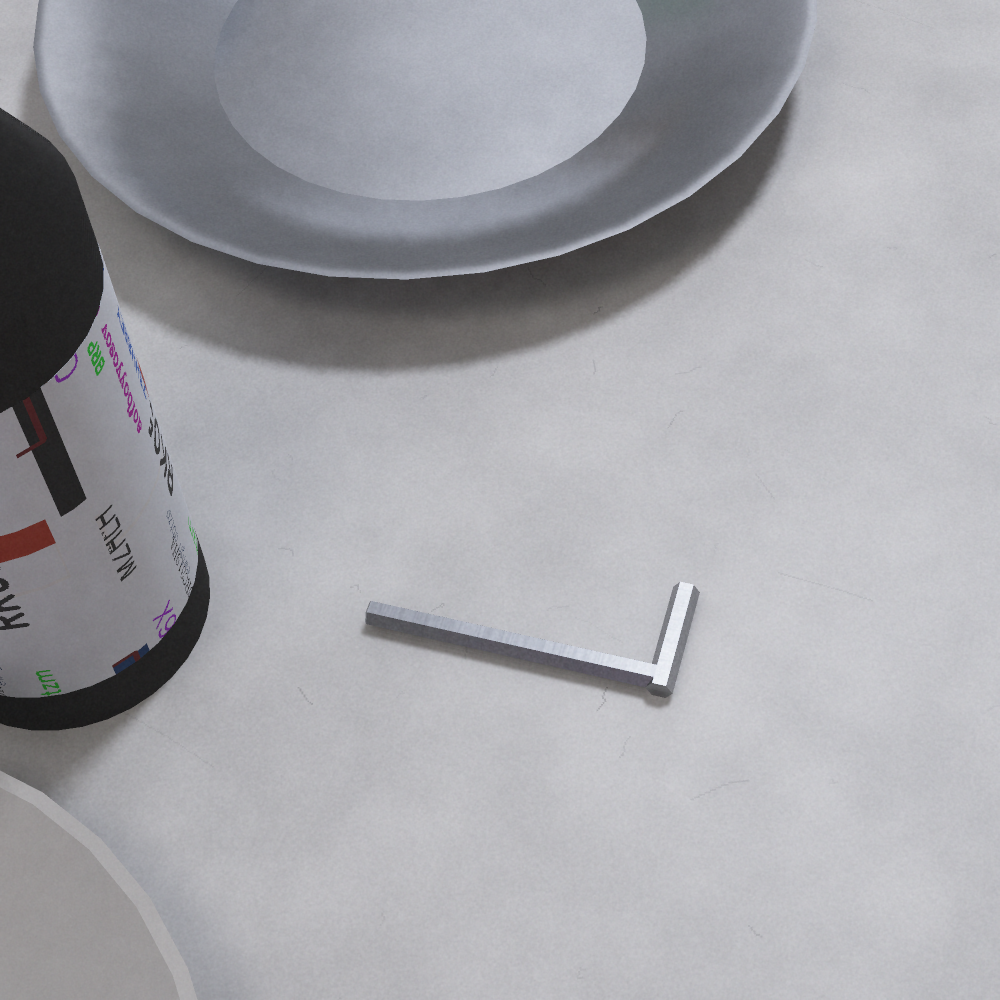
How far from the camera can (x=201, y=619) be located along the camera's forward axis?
1.323ft

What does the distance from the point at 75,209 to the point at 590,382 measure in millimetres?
163

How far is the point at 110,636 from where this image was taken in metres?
0.372

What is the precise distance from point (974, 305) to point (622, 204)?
0.092 metres

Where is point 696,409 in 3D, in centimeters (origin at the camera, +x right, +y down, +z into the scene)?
(4.8, -2.2, 43.4)

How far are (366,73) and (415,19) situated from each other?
26mm

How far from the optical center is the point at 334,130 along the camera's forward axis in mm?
492

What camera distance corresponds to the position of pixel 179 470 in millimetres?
432

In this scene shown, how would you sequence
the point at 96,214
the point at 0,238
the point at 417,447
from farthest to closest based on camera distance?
the point at 96,214 → the point at 417,447 → the point at 0,238

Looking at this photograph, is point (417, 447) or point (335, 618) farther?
point (417, 447)

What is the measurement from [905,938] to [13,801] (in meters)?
0.179

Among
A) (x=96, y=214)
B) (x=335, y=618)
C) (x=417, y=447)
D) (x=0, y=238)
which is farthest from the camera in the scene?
(x=96, y=214)

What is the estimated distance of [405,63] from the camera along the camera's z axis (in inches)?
19.93

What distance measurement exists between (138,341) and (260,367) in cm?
3.4

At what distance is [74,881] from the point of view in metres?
0.348

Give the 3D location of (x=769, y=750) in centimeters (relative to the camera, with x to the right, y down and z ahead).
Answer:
(5.7, 5.3, 38.0)

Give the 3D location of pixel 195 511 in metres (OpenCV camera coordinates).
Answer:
(-0.072, 0.003, 0.424)

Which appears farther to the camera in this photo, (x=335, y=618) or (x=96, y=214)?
(x=96, y=214)

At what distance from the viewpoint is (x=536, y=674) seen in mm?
394

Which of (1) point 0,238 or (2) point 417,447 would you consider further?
(2) point 417,447

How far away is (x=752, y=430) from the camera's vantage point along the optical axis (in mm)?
429

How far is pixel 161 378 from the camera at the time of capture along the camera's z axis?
17.67 inches

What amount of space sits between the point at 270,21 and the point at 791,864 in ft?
0.959
